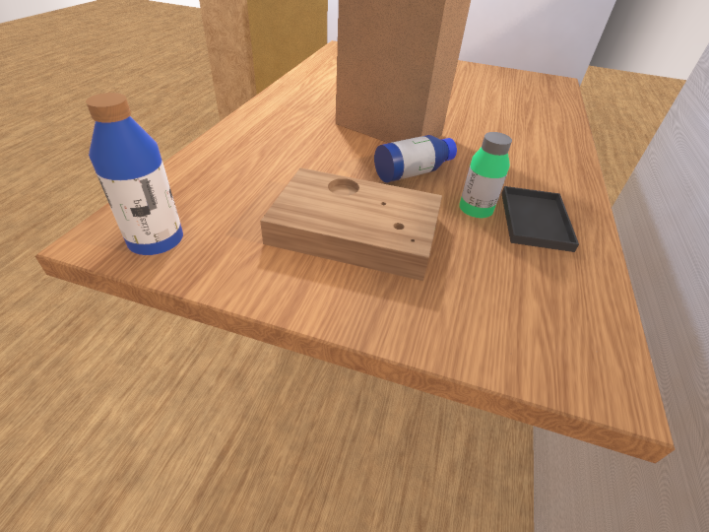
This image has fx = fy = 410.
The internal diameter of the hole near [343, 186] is 3.6 centimetres.
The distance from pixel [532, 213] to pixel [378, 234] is 22.2 centimetres.
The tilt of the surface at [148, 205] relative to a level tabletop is 90 deg.
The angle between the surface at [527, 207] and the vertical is 90 deg.
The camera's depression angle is 43 deg.
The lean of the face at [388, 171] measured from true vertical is 1 deg.
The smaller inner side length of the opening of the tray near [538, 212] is 6.7 centimetres.
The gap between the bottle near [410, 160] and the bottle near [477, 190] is 5.7 centimetres.
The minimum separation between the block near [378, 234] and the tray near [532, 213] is 8.4 centimetres.
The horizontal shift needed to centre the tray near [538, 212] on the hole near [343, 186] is 23.6 centimetres.
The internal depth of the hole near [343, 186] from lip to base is 0.9 centimetres.
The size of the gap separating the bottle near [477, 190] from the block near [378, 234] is 3.7 centimetres.
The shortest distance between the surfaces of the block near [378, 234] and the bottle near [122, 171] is 8.7 centimetres.
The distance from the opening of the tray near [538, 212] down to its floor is 0.9 centimetres.
